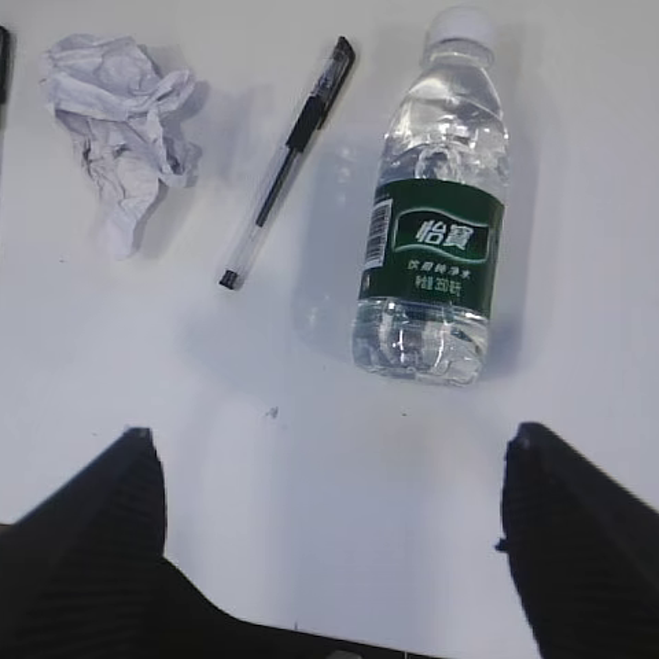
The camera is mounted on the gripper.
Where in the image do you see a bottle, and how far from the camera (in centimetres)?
[435, 234], 28.4cm

